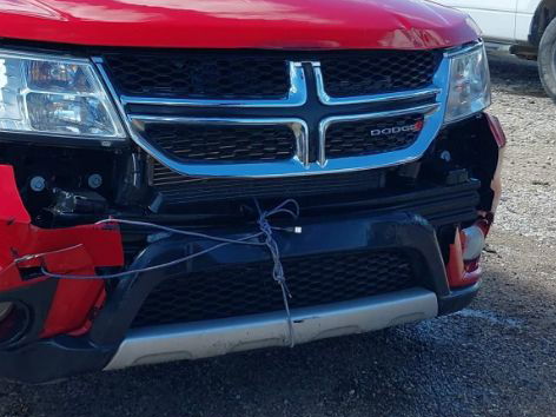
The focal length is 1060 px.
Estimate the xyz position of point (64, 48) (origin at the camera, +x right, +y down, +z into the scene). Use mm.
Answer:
(-507, -379, 2464)

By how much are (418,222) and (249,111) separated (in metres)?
0.60

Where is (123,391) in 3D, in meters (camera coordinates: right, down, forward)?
(-0.47, 0.55, 3.22)

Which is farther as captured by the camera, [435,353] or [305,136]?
[435,353]

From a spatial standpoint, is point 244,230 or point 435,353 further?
point 435,353

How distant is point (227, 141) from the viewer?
2635mm

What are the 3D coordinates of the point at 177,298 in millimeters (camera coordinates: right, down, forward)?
(-251, 223, 2638)

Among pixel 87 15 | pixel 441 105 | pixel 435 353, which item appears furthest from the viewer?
pixel 435 353

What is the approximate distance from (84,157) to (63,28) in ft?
1.07

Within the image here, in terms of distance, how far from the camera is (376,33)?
2.88 metres

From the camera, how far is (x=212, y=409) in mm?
3162

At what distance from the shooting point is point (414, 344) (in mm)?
3762

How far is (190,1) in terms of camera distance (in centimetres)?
270

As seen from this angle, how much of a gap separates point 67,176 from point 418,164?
42.4 inches

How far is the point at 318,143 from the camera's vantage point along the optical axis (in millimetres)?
2735

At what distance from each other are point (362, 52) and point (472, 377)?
1.23 metres

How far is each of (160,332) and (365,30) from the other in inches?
38.4

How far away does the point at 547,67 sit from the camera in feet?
28.9

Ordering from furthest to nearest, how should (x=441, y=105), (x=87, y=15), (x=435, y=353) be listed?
1. (x=435, y=353)
2. (x=441, y=105)
3. (x=87, y=15)

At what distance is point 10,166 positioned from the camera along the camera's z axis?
7.92 ft

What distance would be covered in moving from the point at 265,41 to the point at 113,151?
0.48 meters

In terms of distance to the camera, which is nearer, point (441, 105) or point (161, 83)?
point (161, 83)

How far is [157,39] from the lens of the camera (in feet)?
8.25
